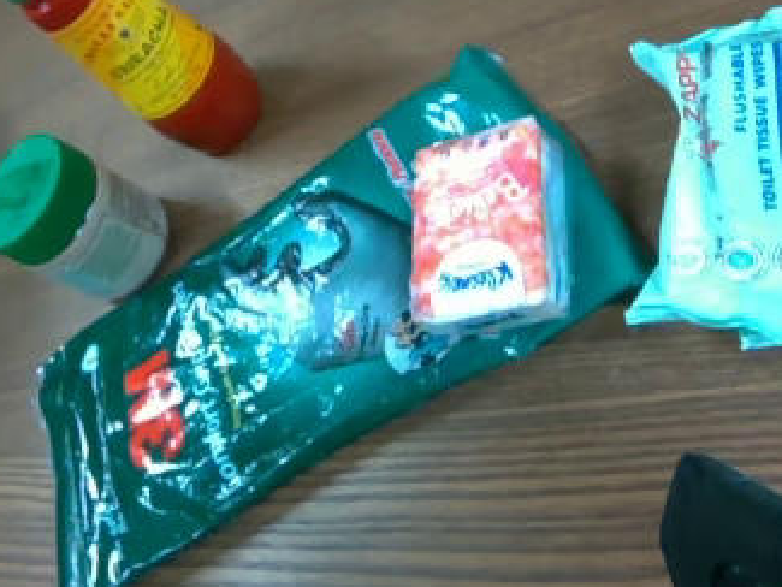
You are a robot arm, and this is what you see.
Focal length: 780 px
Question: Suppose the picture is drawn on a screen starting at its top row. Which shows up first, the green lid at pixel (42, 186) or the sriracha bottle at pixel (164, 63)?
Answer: the sriracha bottle

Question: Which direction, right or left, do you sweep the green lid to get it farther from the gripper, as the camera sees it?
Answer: left

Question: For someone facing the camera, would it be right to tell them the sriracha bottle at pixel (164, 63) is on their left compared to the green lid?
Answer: yes

